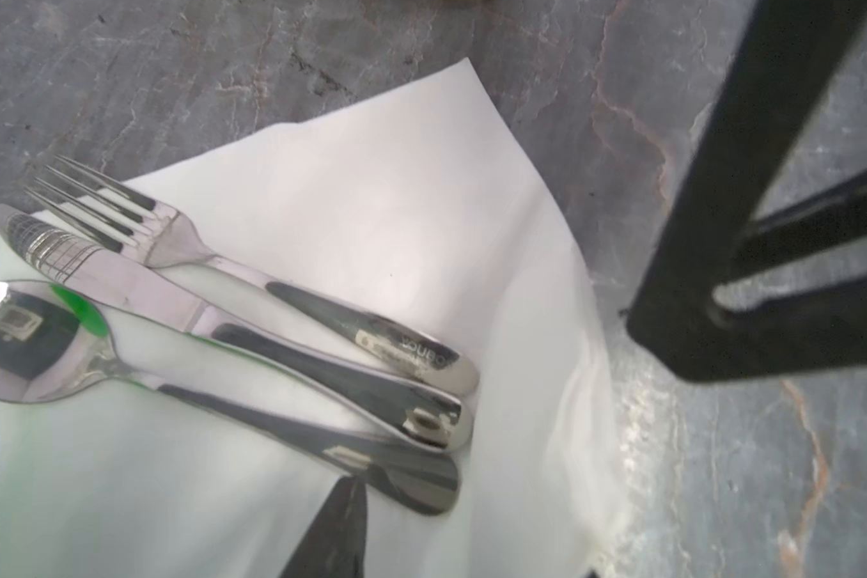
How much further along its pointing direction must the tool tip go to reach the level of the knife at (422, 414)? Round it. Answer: approximately 4 centimeters
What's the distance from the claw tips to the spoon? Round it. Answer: approximately 14 centimeters
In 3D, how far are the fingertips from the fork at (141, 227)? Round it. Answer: approximately 14 centimeters
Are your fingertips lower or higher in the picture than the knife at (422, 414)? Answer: lower
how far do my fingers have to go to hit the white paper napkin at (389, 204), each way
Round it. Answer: 1 centimeter to the left, 3 centimeters up, 10 centimeters forward
